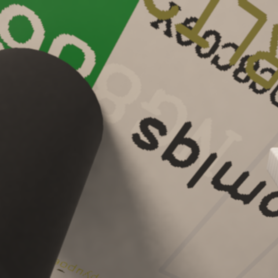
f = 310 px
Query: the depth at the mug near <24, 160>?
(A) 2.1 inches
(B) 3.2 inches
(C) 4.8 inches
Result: (B) 3.2 inches
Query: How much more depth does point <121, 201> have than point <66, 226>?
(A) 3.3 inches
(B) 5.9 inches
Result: (A) 3.3 inches
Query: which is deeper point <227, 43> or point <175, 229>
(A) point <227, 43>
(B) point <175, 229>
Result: (B) point <175, 229>
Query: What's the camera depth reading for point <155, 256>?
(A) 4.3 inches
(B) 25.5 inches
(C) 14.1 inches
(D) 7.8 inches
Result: (D) 7.8 inches
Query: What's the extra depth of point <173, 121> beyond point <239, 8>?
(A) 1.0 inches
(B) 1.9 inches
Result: (A) 1.0 inches
